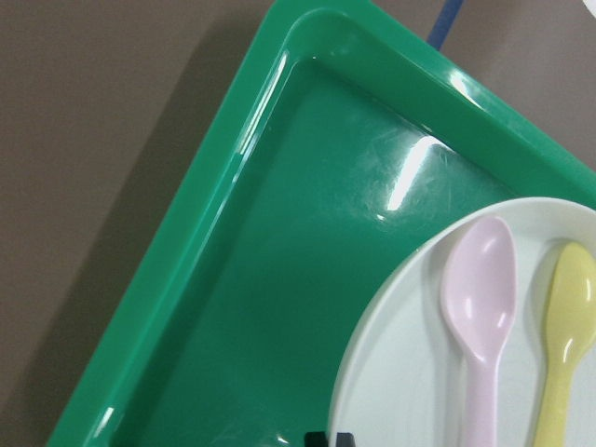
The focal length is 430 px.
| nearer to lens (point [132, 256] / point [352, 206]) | Point [132, 256]. |
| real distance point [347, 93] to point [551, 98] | 15.2cm. |
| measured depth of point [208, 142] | 16.5cm. |
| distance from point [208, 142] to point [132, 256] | 6.1cm. |
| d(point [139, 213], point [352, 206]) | 10.2cm. |
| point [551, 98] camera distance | 27.9cm. |
